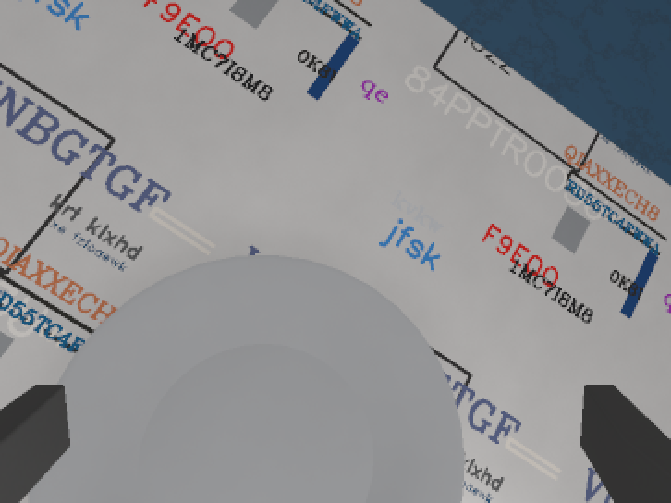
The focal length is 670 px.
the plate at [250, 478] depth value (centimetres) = 37.4
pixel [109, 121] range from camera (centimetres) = 39.5
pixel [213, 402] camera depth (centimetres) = 37.6
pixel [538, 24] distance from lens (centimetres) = 157.0
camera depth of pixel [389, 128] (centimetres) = 43.1
